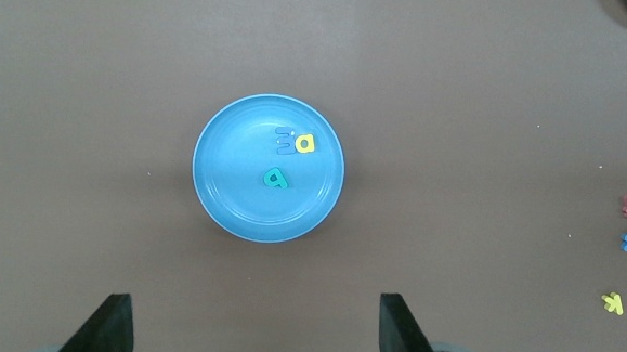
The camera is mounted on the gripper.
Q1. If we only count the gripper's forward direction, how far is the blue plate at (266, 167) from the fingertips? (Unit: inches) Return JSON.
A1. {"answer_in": 16}

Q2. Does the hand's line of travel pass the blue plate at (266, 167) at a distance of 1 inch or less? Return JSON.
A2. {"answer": true}

